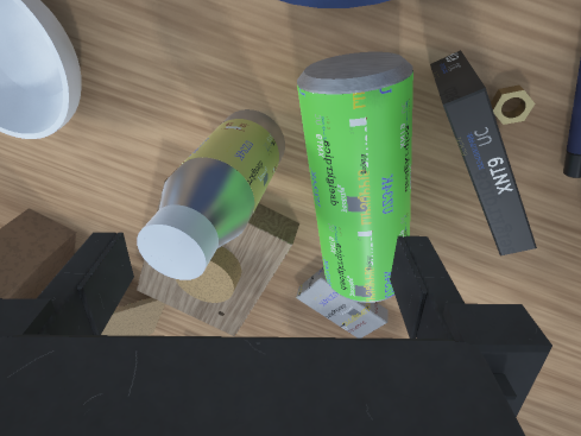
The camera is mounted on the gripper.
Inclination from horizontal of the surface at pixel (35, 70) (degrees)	0
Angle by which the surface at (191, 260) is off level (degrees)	0
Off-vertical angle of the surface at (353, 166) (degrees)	90
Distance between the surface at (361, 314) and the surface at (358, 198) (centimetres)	14.0
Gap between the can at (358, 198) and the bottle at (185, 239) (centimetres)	2.1
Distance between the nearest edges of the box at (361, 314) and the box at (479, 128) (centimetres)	11.9
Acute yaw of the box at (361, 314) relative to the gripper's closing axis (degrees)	33
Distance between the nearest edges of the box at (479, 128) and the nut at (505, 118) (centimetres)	0.4
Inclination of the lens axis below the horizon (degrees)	50
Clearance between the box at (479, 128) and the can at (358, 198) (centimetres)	0.9
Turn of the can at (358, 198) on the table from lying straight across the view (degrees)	81
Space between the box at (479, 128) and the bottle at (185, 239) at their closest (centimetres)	9.0
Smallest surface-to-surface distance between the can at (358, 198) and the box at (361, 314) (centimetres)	2.5
